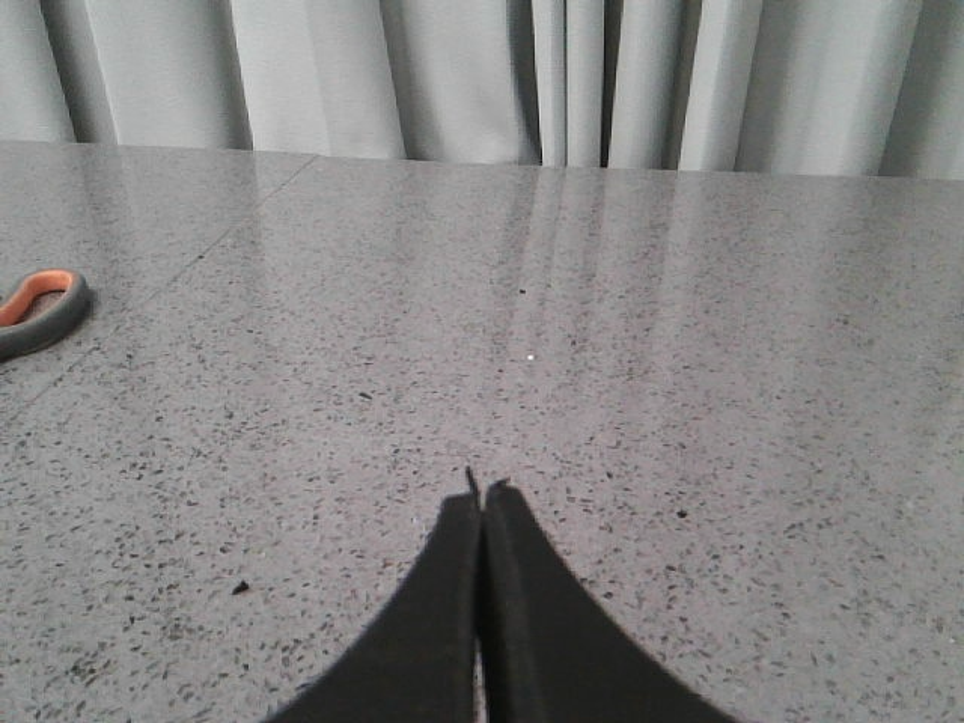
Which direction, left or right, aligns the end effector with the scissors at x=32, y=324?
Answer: Left.
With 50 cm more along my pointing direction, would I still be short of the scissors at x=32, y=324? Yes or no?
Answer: No.
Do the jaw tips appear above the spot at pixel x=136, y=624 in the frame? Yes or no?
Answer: Yes.
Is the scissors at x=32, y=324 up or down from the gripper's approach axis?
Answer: Down.
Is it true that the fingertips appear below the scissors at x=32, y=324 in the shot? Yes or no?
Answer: Yes.
